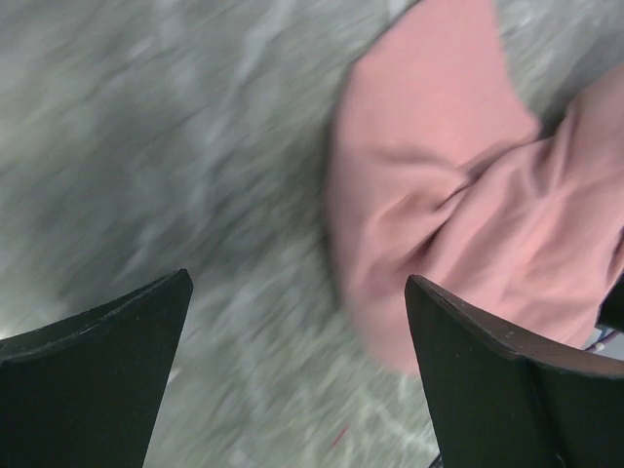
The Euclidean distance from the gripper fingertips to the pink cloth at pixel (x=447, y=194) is 11cm.
